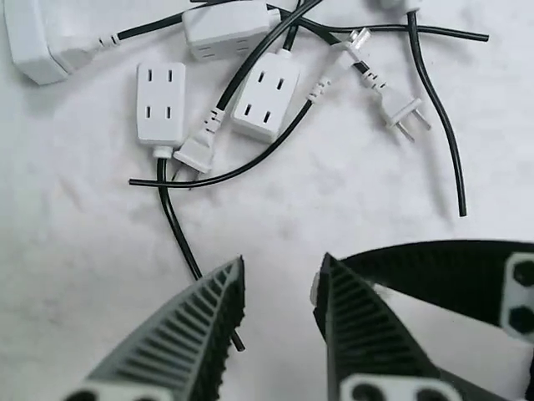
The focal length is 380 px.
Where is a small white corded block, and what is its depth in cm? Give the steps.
Location: (227, 29)
Edge pixels: (186, 38), (280, 20)
Apparent size = sqrt((280 - 186)**2 + (38 - 20)**2) = 96 px
Actual size ~ 5.6 cm
Depth = focal length * actual size / apparent size = 380 * 5.6 / 96 = 22.2 cm
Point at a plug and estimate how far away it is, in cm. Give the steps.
Location: (268, 91)
Edge pixels: (251, 136), (282, 49)
Apparent size = sqrt((282 - 251)**2 + (136 - 49)**2) = 92 px
Actual size ~ 5.8 cm
Depth = focal length * actual size / apparent size = 380 * 5.8 / 92 = 24.0 cm
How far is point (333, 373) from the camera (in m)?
0.09
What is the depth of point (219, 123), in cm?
22.9
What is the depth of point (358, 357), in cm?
9.0
